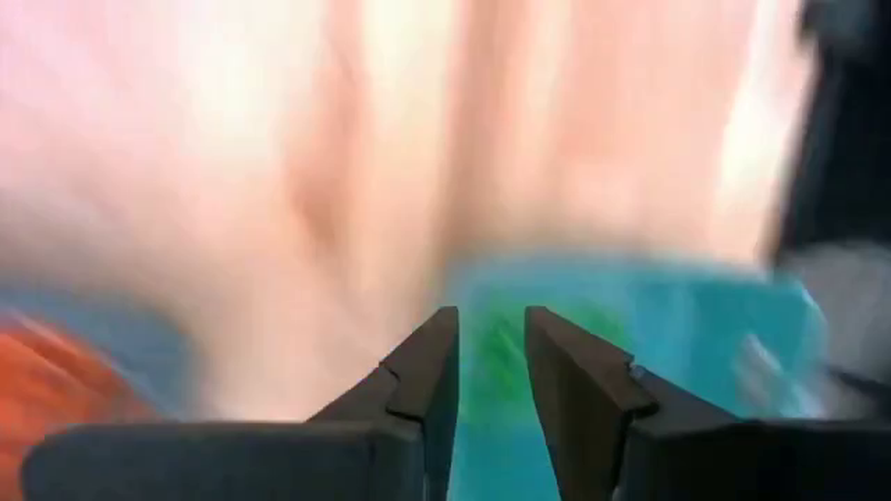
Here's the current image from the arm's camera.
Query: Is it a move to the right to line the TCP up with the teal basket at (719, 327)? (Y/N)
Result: Y
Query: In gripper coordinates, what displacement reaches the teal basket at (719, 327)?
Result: right 11.9 cm, then down 5.1 cm, then forward 9.5 cm
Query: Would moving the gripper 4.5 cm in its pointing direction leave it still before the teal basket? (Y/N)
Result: Y
